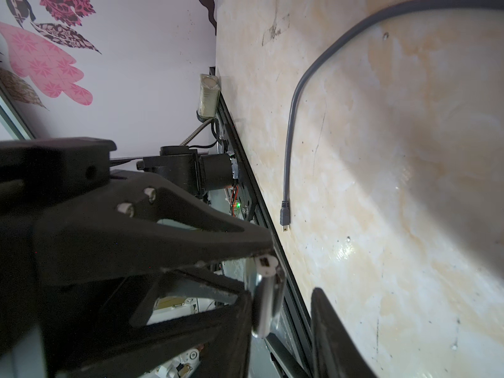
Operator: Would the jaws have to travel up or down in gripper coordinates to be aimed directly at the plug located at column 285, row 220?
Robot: Down
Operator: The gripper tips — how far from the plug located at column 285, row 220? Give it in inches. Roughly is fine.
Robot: 6 inches
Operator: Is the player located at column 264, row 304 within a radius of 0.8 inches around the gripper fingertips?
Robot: Yep
